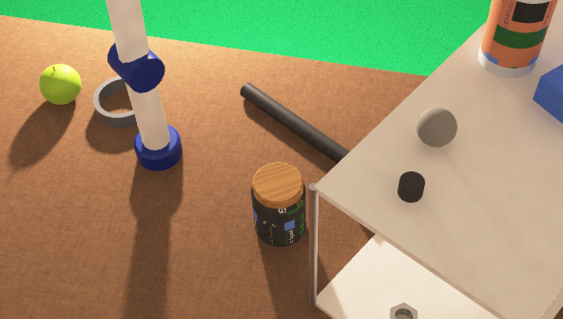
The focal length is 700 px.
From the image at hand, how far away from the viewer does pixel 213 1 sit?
8.628 feet

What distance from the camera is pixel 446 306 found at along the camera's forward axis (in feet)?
2.864

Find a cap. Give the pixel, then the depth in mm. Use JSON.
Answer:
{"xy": [411, 187], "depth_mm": 665}

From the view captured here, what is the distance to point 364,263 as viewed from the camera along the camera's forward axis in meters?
0.913

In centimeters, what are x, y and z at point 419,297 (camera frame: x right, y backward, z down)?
(17.2, -88.1, 17.2)

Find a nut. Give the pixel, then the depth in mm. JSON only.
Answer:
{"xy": [406, 311], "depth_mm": 859}

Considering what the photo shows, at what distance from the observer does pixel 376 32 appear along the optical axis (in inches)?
97.94

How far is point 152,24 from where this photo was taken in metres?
2.562

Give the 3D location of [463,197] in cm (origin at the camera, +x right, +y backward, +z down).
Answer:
(17.4, -67.8, 3.6)

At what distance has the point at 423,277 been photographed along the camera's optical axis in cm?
89.8

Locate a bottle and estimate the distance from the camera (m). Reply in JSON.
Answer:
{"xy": [523, 5], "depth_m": 0.697}

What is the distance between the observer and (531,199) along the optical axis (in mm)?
674

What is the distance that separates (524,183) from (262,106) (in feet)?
1.580

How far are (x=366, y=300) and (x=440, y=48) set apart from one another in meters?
1.703

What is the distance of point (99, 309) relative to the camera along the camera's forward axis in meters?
0.891
